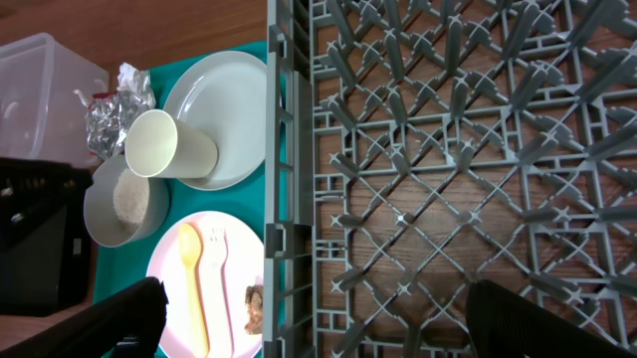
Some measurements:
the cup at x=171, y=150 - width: 7 centimeters
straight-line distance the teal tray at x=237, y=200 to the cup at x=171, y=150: 10 centimeters
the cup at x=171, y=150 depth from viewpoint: 34 centimeters
